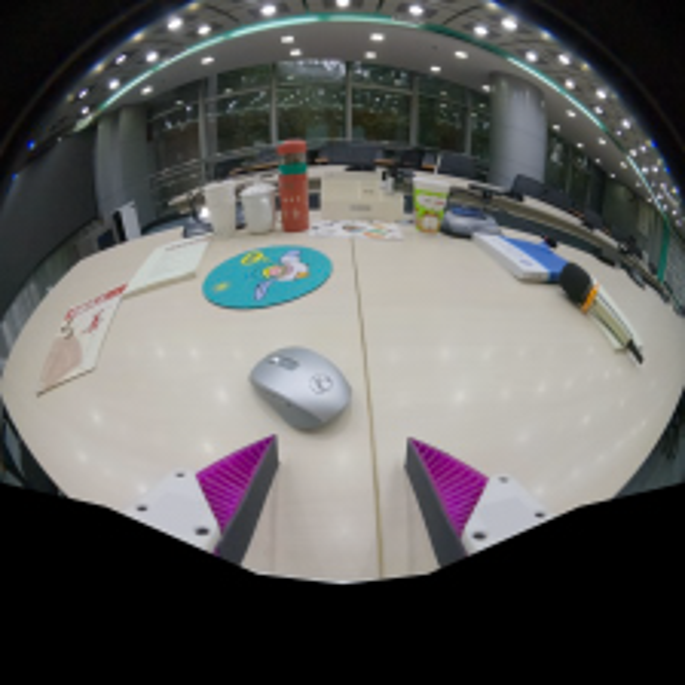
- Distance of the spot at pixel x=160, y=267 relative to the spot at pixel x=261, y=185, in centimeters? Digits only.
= 30
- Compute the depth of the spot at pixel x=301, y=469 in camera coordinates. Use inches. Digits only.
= 7
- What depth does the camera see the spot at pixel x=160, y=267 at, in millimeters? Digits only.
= 461
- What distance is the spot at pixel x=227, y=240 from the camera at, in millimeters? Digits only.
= 572
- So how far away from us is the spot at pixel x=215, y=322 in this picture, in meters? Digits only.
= 0.33
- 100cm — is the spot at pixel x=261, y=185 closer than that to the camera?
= yes
